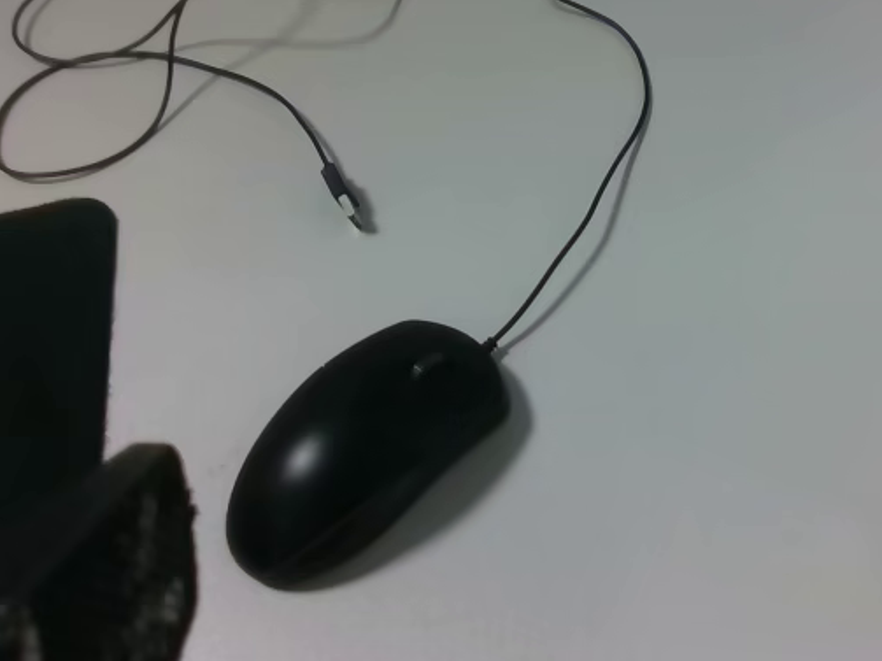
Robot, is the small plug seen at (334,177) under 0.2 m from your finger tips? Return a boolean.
False
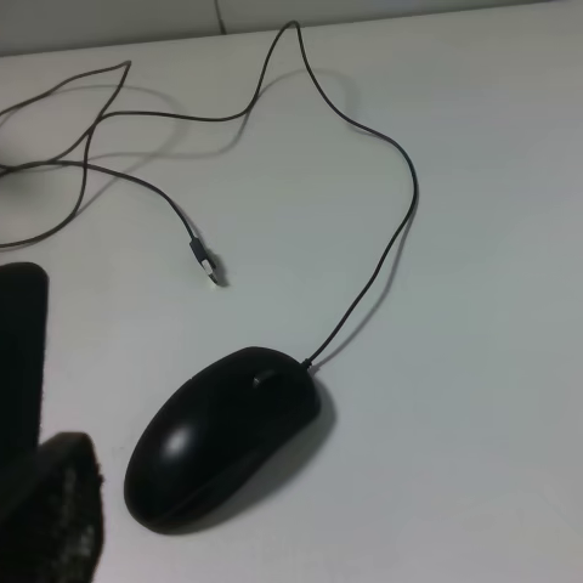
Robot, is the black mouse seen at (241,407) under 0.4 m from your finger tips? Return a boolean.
True
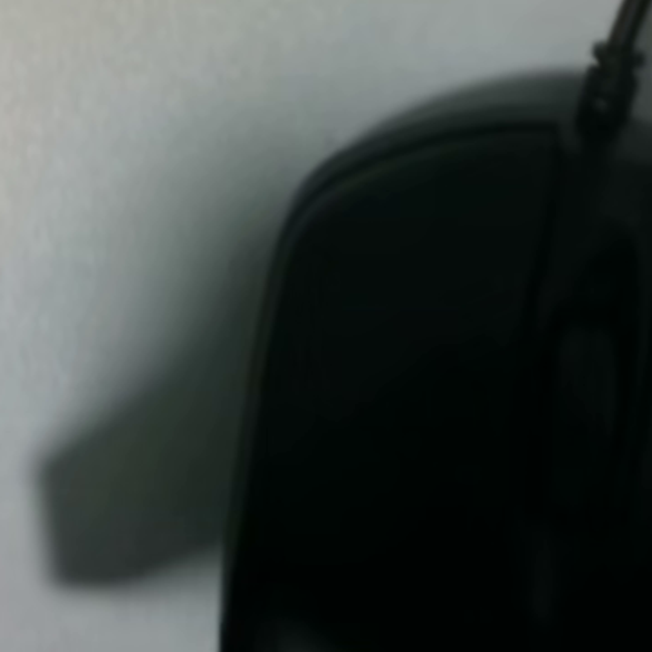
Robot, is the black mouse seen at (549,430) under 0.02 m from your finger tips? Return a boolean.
False
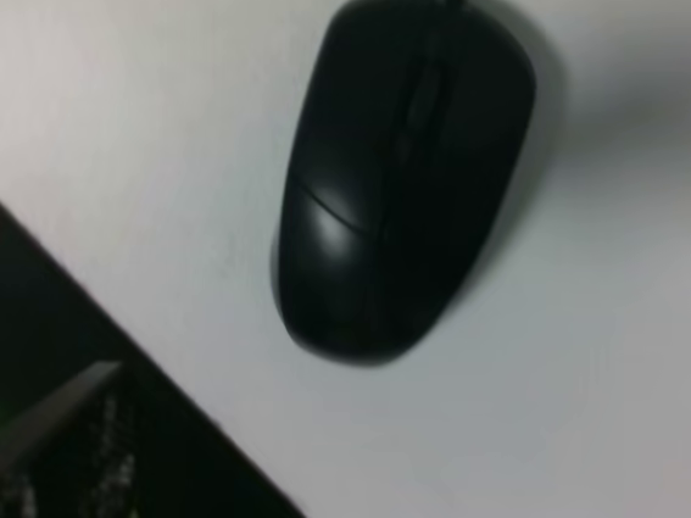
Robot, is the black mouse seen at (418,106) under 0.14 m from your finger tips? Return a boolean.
True
